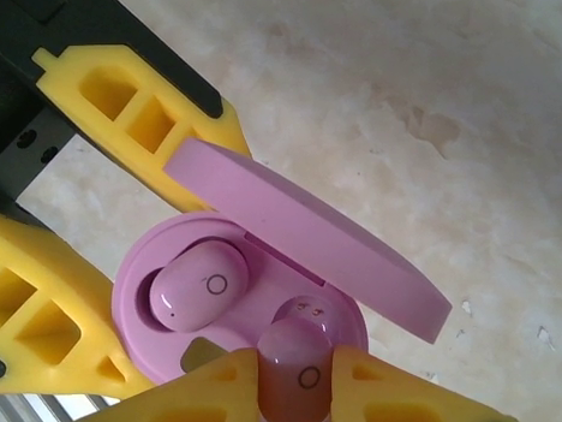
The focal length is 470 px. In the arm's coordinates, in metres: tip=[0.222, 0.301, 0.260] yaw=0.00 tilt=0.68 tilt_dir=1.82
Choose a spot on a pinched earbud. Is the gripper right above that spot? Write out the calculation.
Pinched earbud: at (296, 366)
Going straight down, the gripper lands at: (296, 374)
Offset right in the picture ≈ 0.002 m
Offset up in the picture ≈ 0.003 m
Picture right, in the arm's axes = (cos(yaw), sin(yaw)) = (cos(0.00), sin(0.00)) = (1.000, 0.000)
Picture up, in the arm's axes = (-sin(yaw), cos(yaw)) = (0.000, 1.000)
Move = offset right × picture right + offset up × picture up = 0.002 × (1.000, 0.000) + 0.003 × (0.000, 1.000) = (0.002, 0.003) m
New position = tip + move = (0.222, 0.301) + (0.002, 0.003) = (0.224, 0.304) m
Length of the move = √(0.002² + 0.003²) = 0.004 m
Lined up (within 0.02 m)? 0.004 < 0.02, so yes
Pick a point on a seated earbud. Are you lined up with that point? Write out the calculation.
Seated earbud: at (197, 281)
Going straight down, the gripper lands at: (296, 374)
Offset right in the picture ≈ -0.019 m
Offset up in the picture ≈ 0.018 m
Picture right, in the arm's axes = (cos(yaw), sin(yaw)) = (cos(0.00), sin(0.00)) = (1.000, 0.000)
Picture up, in the arm's axes = (-sin(yaw), cos(yaw)) = (0.000, 1.000)
Move = offset right × picture right + offset up × picture up = -0.019 × (1.000, 0.000) + 0.018 × (0.000, 1.000) = (-0.019, 0.018) m
New position = tip + move = (0.222, 0.301) + (-0.019, 0.018) = (0.203, 0.319) m
Length of the move = √((-0.019)² + 0.018²) = 0.026 m
Lined up (within 0.02 m)? 0.026 ≥ 0.02, so no
